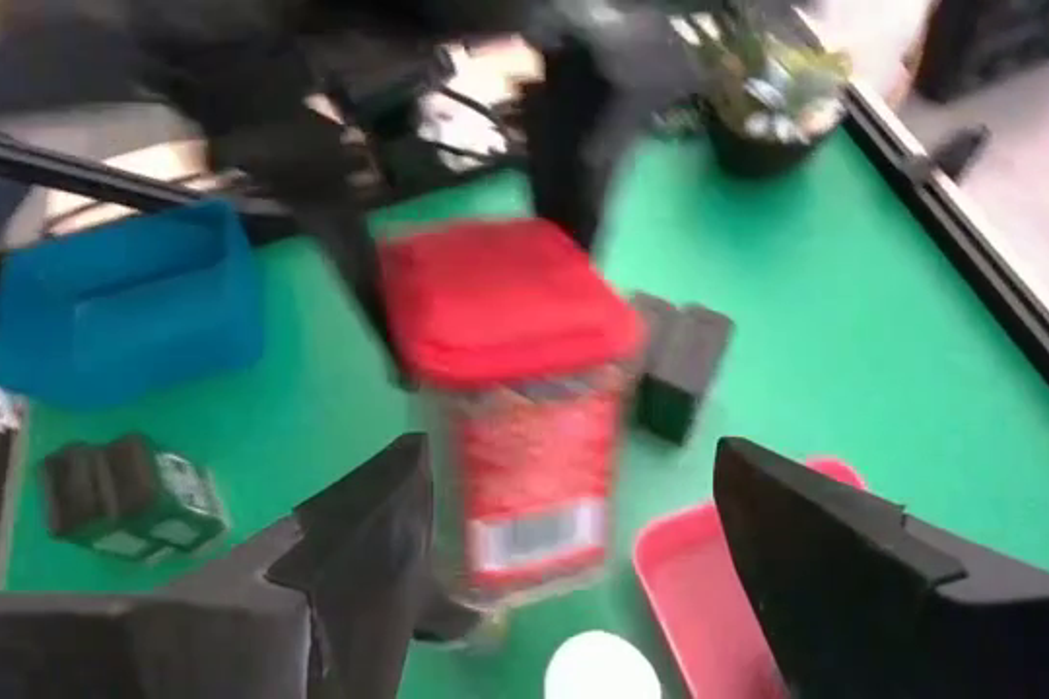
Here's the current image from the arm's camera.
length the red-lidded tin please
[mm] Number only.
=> 94
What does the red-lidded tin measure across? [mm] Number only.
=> 41
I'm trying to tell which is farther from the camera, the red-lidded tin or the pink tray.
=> pink tray
